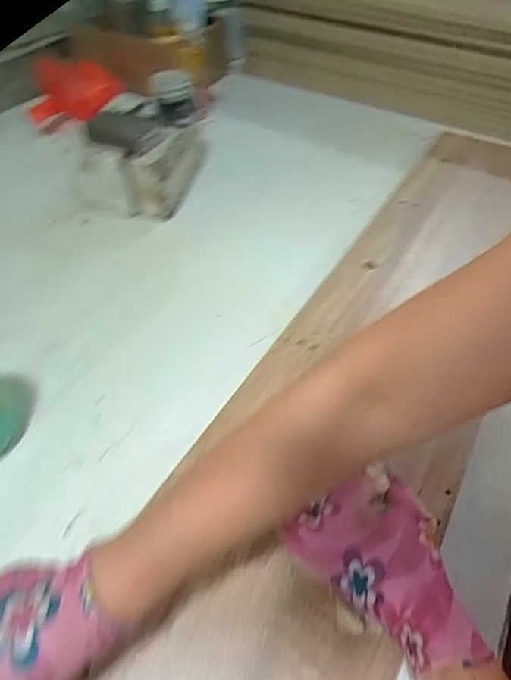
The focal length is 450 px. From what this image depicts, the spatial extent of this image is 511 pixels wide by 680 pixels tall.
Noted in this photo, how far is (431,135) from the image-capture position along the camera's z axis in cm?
96.6

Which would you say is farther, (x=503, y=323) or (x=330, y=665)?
(x=330, y=665)

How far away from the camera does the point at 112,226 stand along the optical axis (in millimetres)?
731

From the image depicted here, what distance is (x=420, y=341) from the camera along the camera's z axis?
0.788ft

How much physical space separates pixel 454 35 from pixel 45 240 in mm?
973

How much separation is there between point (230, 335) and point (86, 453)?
0.748ft

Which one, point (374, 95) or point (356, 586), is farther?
point (374, 95)

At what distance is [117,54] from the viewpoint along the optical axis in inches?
42.51

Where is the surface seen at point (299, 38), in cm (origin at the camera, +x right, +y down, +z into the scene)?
(10.6, -73.5, 108.8)

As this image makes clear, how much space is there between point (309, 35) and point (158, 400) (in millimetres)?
1003

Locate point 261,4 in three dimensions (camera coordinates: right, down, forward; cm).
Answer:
(1.5, -77.5, 102.8)

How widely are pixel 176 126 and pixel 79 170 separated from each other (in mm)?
178

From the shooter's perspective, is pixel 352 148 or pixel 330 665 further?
pixel 352 148

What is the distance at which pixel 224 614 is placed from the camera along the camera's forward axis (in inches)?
13.45

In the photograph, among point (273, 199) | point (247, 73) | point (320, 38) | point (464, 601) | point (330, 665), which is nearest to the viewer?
point (330, 665)

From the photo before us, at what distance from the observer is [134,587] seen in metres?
0.256

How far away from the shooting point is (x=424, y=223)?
2.281 feet

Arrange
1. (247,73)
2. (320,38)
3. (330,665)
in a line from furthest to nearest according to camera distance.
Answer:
1. (247,73)
2. (320,38)
3. (330,665)

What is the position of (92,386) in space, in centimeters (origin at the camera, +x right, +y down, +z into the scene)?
(-19.1, 5.5, 52.2)

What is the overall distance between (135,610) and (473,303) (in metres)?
0.250

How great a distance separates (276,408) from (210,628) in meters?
0.186

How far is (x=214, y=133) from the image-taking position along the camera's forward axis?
0.937 meters

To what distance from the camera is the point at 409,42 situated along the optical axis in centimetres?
96.6
